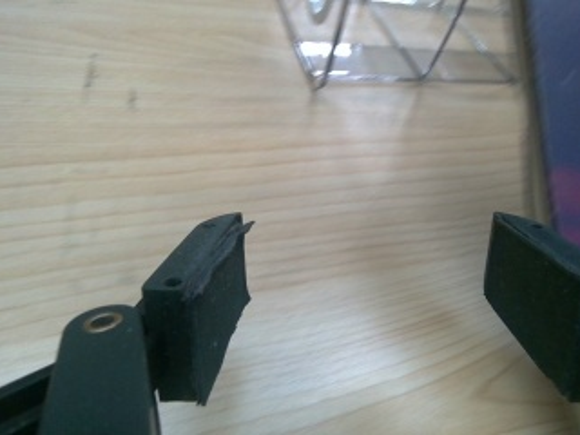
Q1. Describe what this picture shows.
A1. Two dark gripper fingers are open above a light wood-grain surface, with part of a metal wire rack at the top and a dark blue and purple object along the right edge.

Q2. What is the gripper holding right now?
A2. It isn't holding anything; the space between its fingers is empty.

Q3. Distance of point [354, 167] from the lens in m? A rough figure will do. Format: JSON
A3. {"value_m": 0.20}

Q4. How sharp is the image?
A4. The image is somewhat blurry and grainy, especially toward the background.

